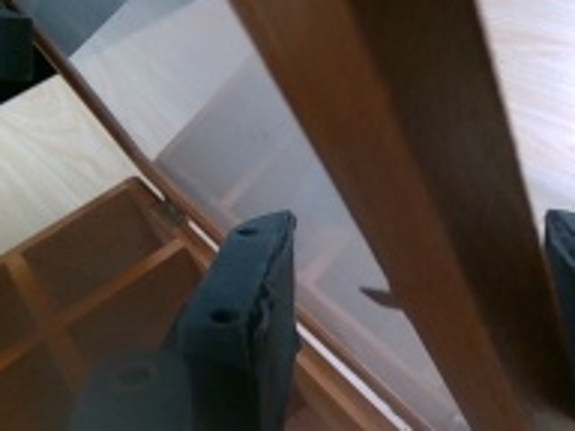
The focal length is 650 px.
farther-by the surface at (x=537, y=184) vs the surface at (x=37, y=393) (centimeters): 4.7
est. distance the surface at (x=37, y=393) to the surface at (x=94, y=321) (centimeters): 3.4
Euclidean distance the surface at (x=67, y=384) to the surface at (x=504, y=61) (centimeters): 30.7
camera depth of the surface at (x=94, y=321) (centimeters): 26.6
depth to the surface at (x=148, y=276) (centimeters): 27.2
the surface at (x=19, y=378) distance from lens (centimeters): 25.8
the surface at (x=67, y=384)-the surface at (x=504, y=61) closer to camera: surface at (x=67, y=384)
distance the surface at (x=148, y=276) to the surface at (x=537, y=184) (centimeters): 18.7
